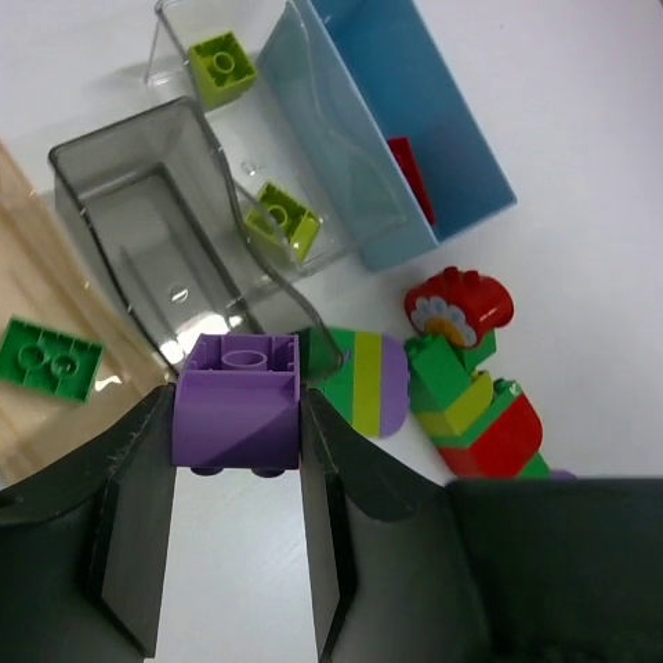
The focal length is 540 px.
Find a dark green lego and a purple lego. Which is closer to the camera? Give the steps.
Dark green lego: at (53, 362), depth ≈ 26.8 cm
Purple lego: at (236, 399), depth ≈ 13.5 cm
Comparison: 13.5 < 26.8
Answer: purple lego
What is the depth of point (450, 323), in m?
0.34
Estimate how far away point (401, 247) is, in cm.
33.2
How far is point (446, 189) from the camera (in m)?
0.37
